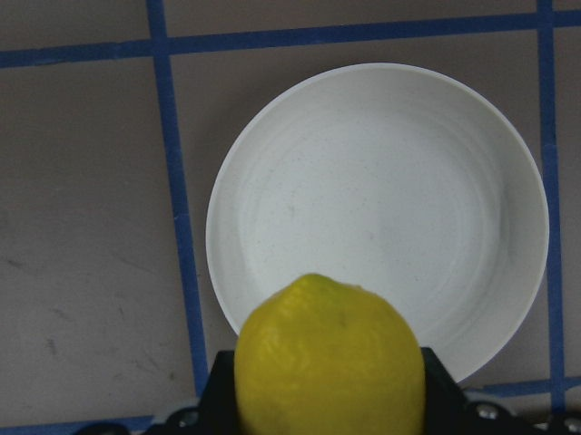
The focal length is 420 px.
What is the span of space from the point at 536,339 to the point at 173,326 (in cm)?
24.0

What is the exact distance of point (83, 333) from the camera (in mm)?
273

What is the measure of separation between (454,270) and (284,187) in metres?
0.121

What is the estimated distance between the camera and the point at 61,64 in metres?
0.252

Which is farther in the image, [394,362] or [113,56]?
[113,56]

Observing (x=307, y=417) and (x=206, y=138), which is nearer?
(x=307, y=417)

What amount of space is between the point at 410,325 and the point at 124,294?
7.30 inches

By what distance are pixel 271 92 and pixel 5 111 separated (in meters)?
0.162

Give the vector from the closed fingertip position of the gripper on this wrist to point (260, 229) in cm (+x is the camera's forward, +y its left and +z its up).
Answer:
(10.2, 3.2, 5.0)

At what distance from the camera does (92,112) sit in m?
0.256

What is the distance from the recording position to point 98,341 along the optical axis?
274 millimetres

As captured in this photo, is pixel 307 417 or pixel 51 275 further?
pixel 51 275

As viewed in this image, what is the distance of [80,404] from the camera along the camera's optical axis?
10.97 inches

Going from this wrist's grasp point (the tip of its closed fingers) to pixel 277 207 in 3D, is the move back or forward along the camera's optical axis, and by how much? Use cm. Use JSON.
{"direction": "forward", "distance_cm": 10.1}

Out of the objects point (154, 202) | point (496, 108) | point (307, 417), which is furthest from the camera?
point (154, 202)

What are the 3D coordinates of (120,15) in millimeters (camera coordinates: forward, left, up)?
(249, 102, 120)

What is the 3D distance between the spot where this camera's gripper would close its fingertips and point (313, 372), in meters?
0.038

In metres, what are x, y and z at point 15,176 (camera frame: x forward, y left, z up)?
(0.260, 0.171, 0.026)

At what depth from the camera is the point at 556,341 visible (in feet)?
0.922

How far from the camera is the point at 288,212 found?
0.262 meters

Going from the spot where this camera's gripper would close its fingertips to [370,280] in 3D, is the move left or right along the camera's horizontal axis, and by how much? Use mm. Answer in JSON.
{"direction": "right", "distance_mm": 38}

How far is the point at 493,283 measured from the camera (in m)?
0.266

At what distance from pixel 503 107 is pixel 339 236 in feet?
0.423

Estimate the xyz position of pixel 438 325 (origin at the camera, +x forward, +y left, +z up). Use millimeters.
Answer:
(272, -94, -70)

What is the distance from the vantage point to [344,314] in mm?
134

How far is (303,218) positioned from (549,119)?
16.5 cm

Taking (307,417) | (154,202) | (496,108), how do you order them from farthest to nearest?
(154,202) > (496,108) > (307,417)
